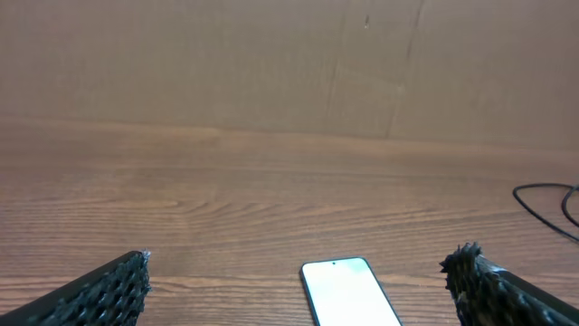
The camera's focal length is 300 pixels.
Operator: Report the distance the phone lies ahead of the fingertips along the gripper's heading.
A: 0.066m B: 0.093m C: 0.132m
Robot: C
Operator: Q: in the gripper frame, how should the end effector translate to align with the phone?
A: 0.054m right, 0.168m up B: 0.054m right, 0.168m down C: 0.054m left, 0.168m up D: 0.054m left, 0.168m down
Robot: B
